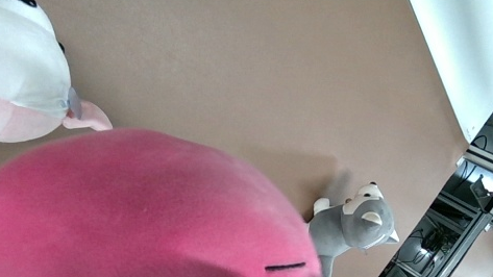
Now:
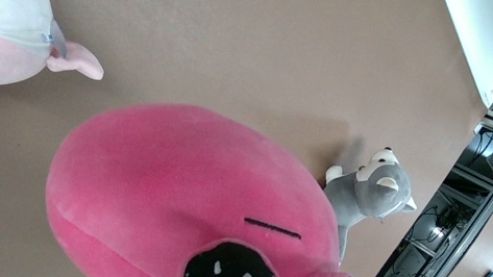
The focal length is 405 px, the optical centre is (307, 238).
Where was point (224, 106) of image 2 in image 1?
[219, 145]
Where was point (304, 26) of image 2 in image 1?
[297, 72]
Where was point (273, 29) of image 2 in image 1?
[267, 76]
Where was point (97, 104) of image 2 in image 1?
hidden
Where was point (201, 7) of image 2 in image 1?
[201, 58]
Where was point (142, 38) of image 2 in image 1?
[145, 85]
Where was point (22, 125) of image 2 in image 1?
hidden
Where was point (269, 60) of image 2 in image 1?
[263, 103]
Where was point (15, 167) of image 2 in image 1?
hidden
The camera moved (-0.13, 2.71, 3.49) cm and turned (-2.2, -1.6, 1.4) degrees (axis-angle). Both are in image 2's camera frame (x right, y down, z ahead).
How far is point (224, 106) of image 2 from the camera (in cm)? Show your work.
Same point in image 1: (219, 145)
Lens distortion: small
Without the rotation = (219, 145) rotated by (2.2, 1.6, -1.4) degrees = (228, 131)
Shift in y = 131 - 106 = 25 px
Pixels from centre = 131 - 238 = -107 px
Depth = (focal length * move down - pixels from centre * move ahead) / shift = (405 * 2.71 - (-107) * 3.49) / 25 = (1097.55 - (-373.43)) / 25 = 1470.98 / 25 = 58.8 cm
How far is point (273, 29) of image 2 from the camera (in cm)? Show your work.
Same point in image 1: (267, 76)
Lens distortion: small
Without the rotation = (267, 76) rotated by (2.2, 1.6, -1.4) degrees = (274, 59)
Shift in y = 59 - 29 = 30 px
Pixels from centre = 59 - 238 = -179 px
Depth = (focal length * move down - pixels from centre * move ahead) / shift = (405 * 2.71 - (-179) * 3.49) / 30 = (1097.55 - (-624.71)) / 30 = 1722.26 / 30 = 57.4 cm
